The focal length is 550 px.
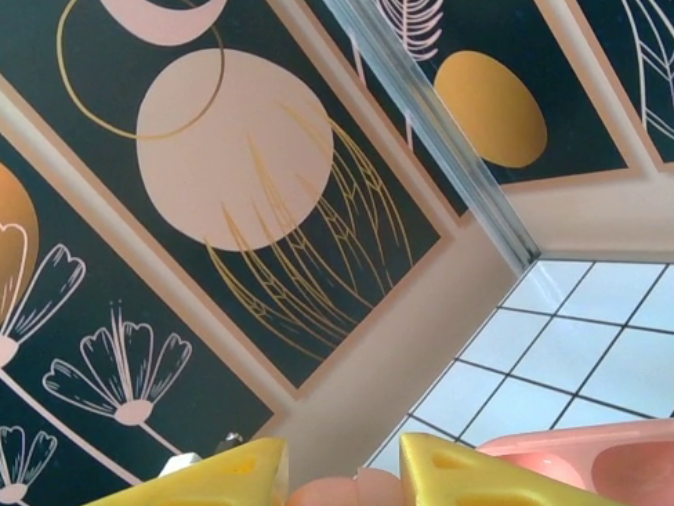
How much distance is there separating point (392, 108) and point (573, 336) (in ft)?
1.278

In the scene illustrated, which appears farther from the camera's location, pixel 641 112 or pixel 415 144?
pixel 415 144

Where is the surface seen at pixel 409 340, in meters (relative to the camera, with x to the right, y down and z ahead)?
(0.105, 0.128, 0.794)

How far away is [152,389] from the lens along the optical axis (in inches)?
25.66

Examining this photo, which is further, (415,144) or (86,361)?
(415,144)

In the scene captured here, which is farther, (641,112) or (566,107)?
(566,107)

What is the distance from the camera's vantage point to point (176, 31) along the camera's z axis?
65.7 centimetres

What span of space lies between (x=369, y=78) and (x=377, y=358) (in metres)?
0.393

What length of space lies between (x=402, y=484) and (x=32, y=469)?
2.159 feet

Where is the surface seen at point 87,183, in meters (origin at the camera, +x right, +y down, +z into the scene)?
(-0.285, -0.080, 0.620)

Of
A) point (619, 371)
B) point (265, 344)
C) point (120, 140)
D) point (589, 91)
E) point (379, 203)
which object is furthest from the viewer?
point (379, 203)

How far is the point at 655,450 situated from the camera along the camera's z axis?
115mm

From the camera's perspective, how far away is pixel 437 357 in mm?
777

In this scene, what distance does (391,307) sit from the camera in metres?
0.784

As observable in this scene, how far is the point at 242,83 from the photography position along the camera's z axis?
0.693 meters

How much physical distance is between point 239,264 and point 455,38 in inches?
15.24

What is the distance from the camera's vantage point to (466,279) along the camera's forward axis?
0.837 metres

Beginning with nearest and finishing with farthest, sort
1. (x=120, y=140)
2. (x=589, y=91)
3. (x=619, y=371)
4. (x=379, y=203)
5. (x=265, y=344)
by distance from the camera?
(x=619, y=371) → (x=589, y=91) → (x=120, y=140) → (x=265, y=344) → (x=379, y=203)

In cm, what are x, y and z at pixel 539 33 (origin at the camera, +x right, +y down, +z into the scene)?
(21.5, -23.2, 58.1)

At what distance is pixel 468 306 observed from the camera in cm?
83.2

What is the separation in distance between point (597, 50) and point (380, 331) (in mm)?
436

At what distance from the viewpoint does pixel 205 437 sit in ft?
2.225

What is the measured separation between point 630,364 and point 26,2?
0.745 meters
